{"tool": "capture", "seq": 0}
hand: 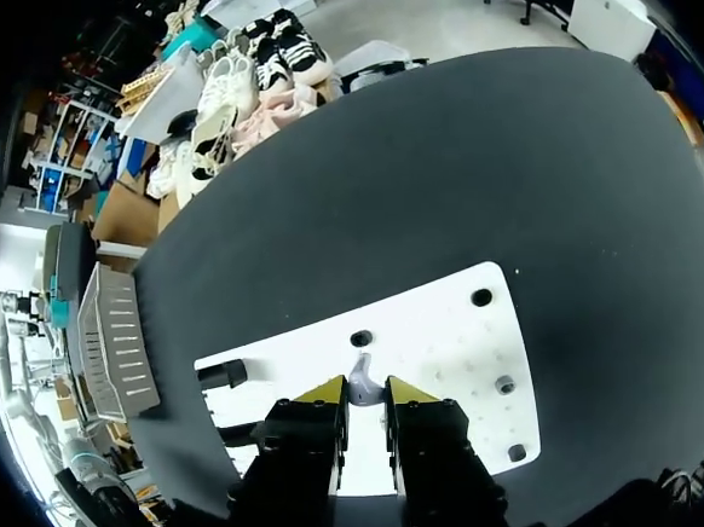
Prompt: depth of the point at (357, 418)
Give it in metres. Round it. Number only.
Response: 0.16

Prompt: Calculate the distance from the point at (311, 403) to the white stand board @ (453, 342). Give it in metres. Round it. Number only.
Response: 0.10

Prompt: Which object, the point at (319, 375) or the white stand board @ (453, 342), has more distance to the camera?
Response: point at (319, 375)

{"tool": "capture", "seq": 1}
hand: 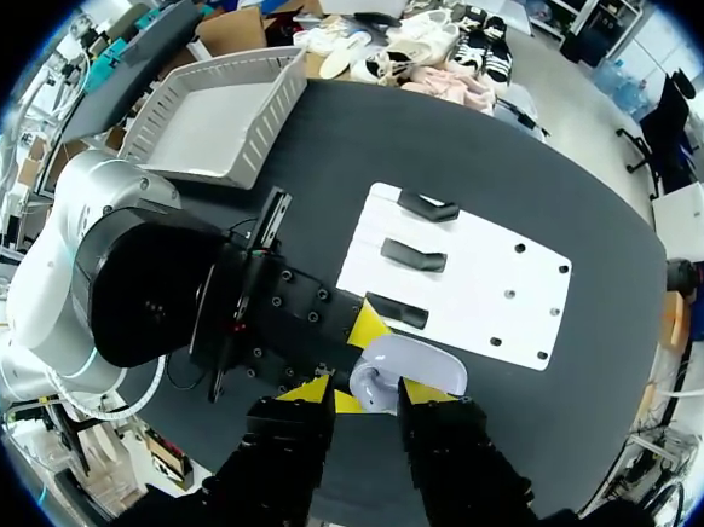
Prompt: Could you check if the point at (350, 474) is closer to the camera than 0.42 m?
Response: yep

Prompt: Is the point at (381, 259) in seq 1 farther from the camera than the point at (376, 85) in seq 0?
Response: yep

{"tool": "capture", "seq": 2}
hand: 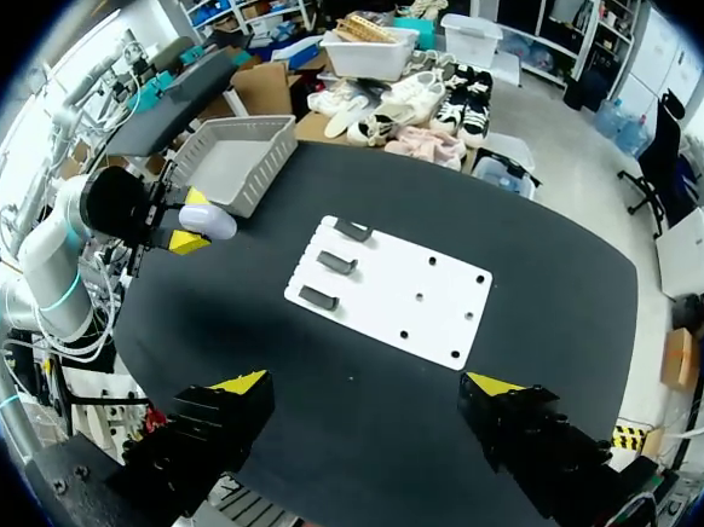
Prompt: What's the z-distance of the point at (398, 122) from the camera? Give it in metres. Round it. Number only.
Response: 0.74

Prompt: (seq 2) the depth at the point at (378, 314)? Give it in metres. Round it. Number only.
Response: 0.37

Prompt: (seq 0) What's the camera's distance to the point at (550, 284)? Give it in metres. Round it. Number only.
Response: 0.13

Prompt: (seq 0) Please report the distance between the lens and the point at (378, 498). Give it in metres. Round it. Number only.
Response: 0.15

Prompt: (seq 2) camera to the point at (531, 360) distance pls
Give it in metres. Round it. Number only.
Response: 0.30

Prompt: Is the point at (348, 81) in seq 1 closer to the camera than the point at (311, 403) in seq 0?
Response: nope

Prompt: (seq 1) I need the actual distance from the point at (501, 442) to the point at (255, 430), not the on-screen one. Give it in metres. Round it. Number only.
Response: 0.36

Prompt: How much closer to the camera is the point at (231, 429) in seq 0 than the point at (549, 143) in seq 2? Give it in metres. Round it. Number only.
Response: 1.16

